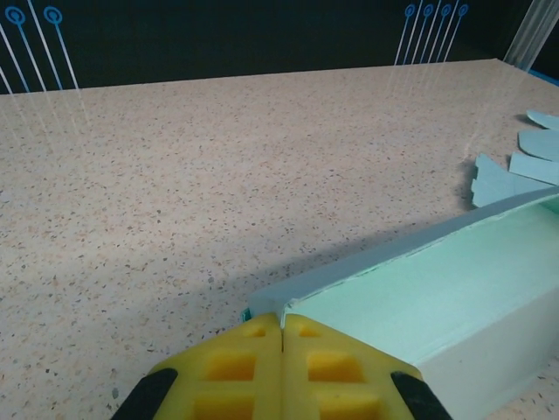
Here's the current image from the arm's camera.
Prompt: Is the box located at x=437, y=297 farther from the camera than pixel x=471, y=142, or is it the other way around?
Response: Pixel x=471, y=142

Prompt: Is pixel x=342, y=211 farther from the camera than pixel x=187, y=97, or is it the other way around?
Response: Pixel x=187, y=97

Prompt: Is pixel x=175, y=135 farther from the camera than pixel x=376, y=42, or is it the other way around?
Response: Pixel x=376, y=42

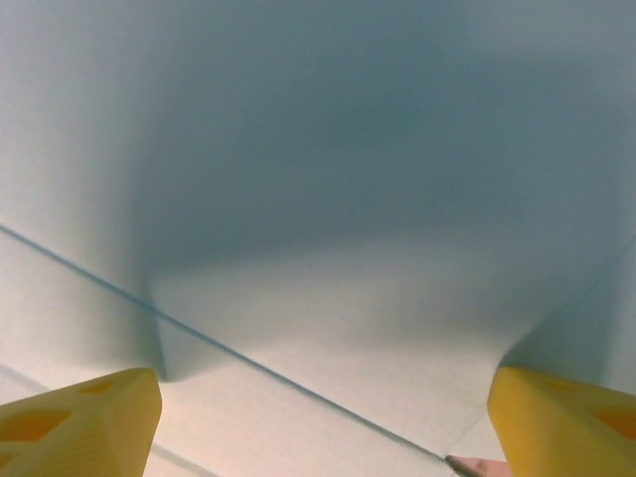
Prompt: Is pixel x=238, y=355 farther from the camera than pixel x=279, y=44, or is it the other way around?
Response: Pixel x=238, y=355

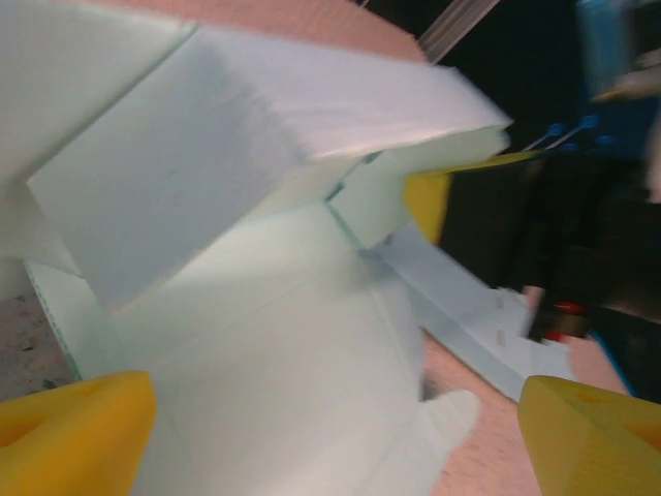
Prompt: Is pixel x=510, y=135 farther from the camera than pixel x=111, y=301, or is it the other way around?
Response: Pixel x=510, y=135

